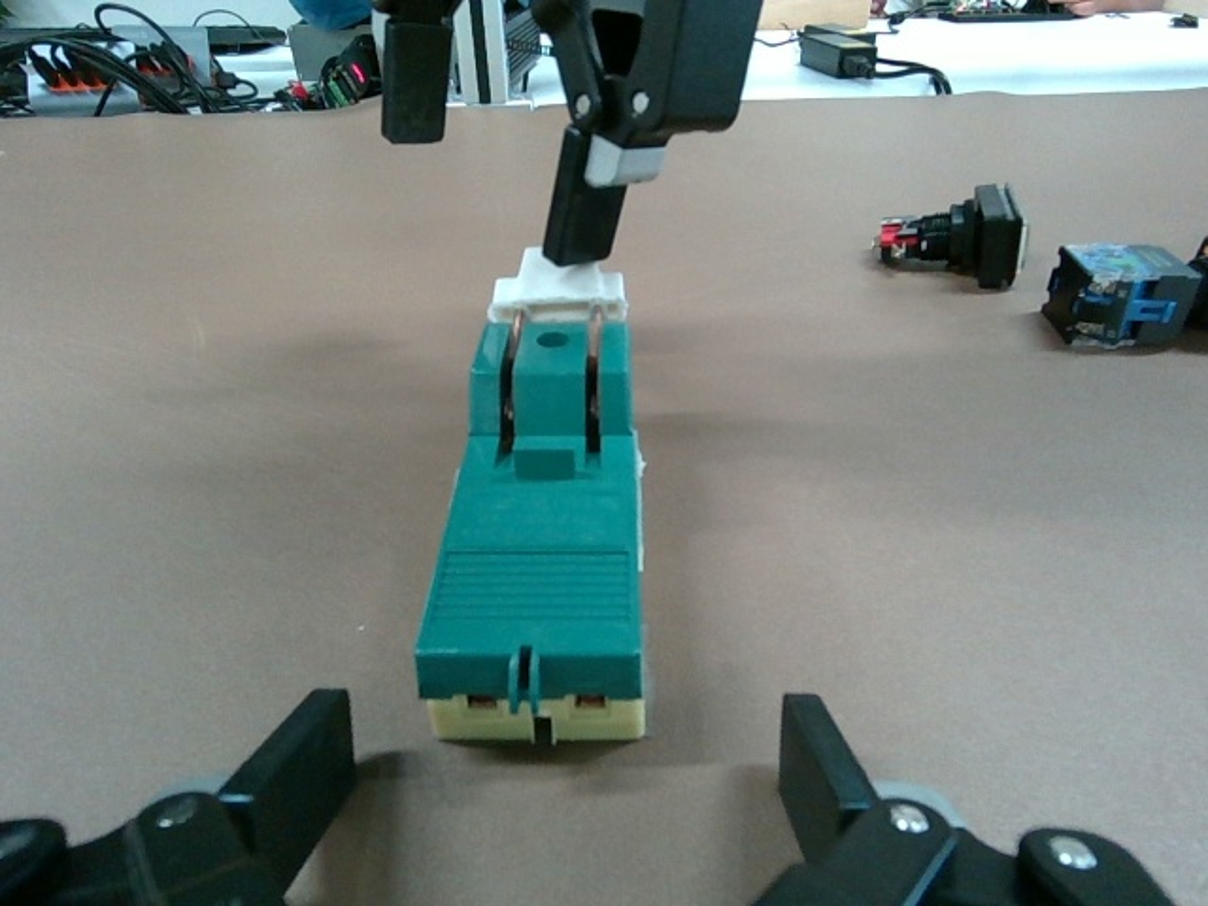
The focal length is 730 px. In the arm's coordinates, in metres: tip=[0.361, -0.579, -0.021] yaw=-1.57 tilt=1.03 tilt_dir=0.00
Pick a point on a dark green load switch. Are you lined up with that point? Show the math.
Dark green load switch: pixel (538, 548)
Spot straight below the gripper: (564, 737)
Gap right in the image: about -0.004 m
Gap up in the image: about 0.020 m
Image right, in the arm's axes = (cos(yaw), sin(yaw)) = (cos(-1.57), sin(-1.57)) = (0.001, -1.000)
Image up, in the arm's axes = (-sin(yaw), cos(yaw)) = (1.000, 0.001)
Move = gap right * image right + gap up * image up = -0.004 * (0.001, -1.000) + 0.020 * (1.000, 0.001) = (0.020, 0.004) m
Target = tip + move = (0.361, -0.579) + (0.020, 0.004) = (0.381, -0.575) m
Distance to move = sqrt(0.020^2 + 0.004^2) = 0.02040 m
Lined up (within 0.02 m)? 0.02040 >= 0.02, so no
